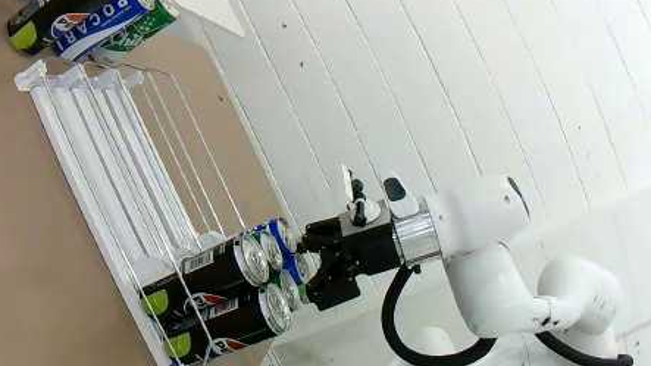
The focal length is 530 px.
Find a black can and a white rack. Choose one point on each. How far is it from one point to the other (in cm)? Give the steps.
Black can: pixel (221, 274), depth ≈ 52.6 cm
White rack: pixel (132, 207), depth ≈ 62.4 cm
Gap in the image plane ≈ 13.9 cm
Depth gap = 62.4 − 52.6 = 9.8 cm
Total distance = √(gap in the image plane² + depth gap²) = √(13.9² + 9.8²) = 17.0 cm
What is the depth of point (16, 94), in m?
0.50
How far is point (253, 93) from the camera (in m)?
2.06
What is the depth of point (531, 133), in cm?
187.2
